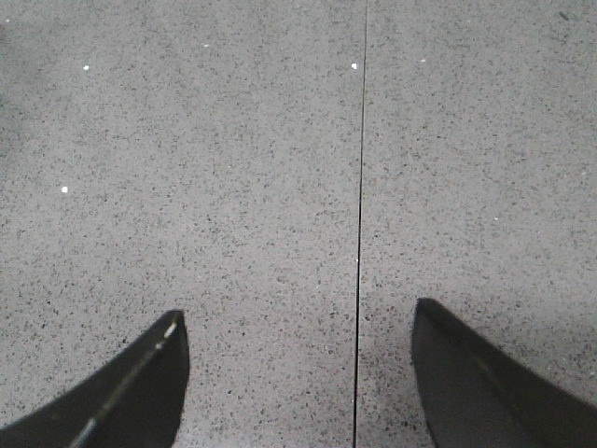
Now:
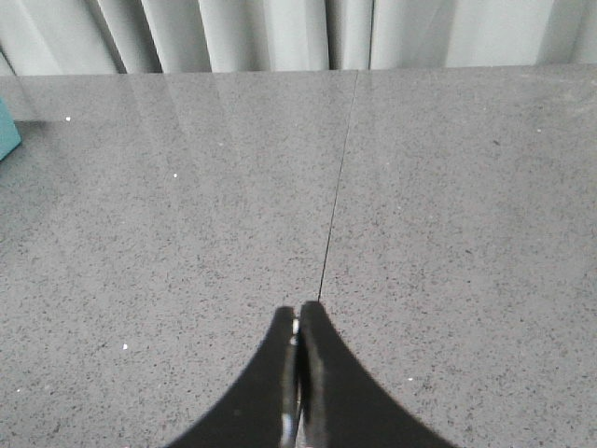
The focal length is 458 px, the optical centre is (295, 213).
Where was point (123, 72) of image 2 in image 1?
out of view
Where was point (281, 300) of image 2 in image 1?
[314, 271]
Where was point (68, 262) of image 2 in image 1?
[57, 235]
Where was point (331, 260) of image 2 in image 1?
[367, 212]
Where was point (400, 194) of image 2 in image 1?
[444, 108]
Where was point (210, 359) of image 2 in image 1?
[245, 353]
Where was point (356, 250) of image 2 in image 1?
[396, 196]
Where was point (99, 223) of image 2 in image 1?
[80, 177]
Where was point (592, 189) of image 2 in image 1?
out of view
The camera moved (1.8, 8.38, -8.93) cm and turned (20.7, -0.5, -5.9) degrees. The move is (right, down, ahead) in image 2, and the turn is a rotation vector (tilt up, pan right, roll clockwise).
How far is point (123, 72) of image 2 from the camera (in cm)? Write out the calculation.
In image 1: out of view, so can't triangulate
Depth by eye ≈ 77.6 cm
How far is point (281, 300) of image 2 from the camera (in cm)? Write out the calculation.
In image 1: (314, 271)
Lens distortion: small
With the camera's turn undone = (314, 271) rotated by (-20.7, 0.5, 5.9) degrees = (305, 458)
Disparity in y = 458 - 300 = 158 px
Pixels from centre = 458 - 213 = 245 px
Depth = (focal length × move down - pixels from centre × move ahead) / disparity = (458 × 8.38 - 245 × (-8.93)) / 158 = (3838.04 - (-2187.85)) / 158 = 6025.89 / 158 = 38.1 cm
